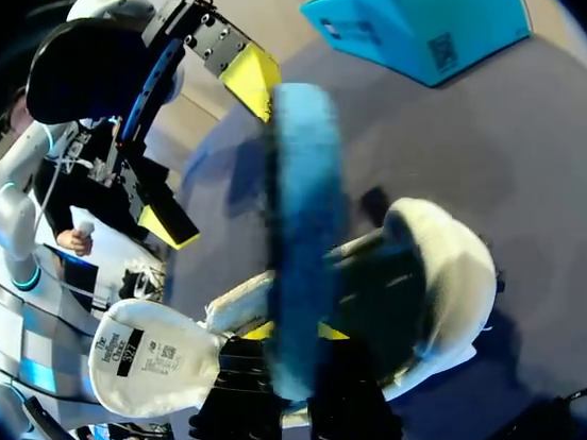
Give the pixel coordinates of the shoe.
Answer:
[441, 281]

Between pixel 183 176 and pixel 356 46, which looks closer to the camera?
pixel 356 46

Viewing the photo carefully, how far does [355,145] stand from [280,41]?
139.8 cm

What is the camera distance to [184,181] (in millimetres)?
699

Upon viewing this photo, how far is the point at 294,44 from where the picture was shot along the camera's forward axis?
3.781 feet

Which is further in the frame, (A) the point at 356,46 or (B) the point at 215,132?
(B) the point at 215,132

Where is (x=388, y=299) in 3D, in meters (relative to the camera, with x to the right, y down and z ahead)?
(0.071, 0.059, 0.149)

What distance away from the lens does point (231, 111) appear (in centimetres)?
71.1

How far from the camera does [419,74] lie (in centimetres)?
20.3

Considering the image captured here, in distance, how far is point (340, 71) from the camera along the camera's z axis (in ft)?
1.144

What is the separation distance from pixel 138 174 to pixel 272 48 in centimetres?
148.5

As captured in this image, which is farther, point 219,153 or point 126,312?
point 219,153

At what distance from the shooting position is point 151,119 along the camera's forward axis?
0.128 m

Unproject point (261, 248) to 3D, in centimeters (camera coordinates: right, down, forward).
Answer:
(-4.1, 3.5, 27.7)

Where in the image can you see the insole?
[303, 239]

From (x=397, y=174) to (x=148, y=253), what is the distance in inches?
125.57

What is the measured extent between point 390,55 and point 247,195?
31.0 cm

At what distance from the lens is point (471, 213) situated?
134mm

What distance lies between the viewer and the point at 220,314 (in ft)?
0.334
